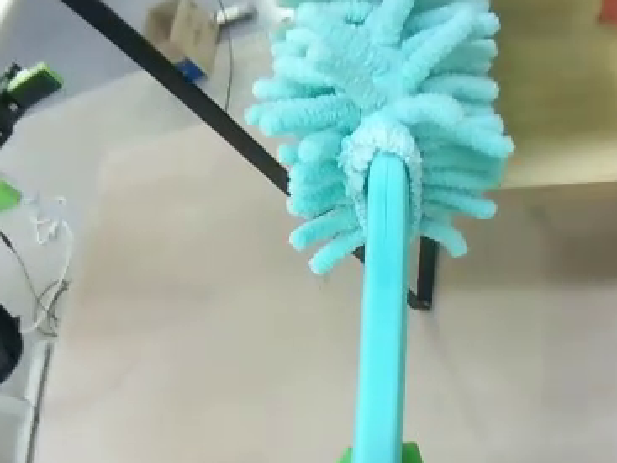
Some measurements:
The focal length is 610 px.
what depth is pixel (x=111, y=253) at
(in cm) ~61.4 cm
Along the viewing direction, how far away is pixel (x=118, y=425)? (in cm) ~51.9 cm
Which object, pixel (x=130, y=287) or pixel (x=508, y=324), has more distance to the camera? pixel (x=130, y=287)
